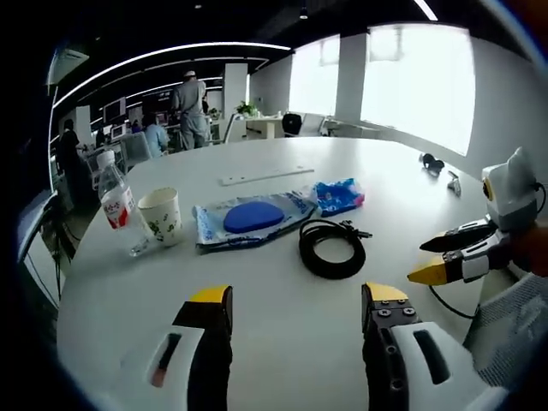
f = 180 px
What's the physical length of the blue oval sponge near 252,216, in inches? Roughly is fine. 4 inches.
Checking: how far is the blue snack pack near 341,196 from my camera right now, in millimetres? 408 millimetres.
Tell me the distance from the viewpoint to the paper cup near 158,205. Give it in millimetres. 210 millimetres.
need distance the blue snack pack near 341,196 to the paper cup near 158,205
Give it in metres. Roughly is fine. 0.37 metres.
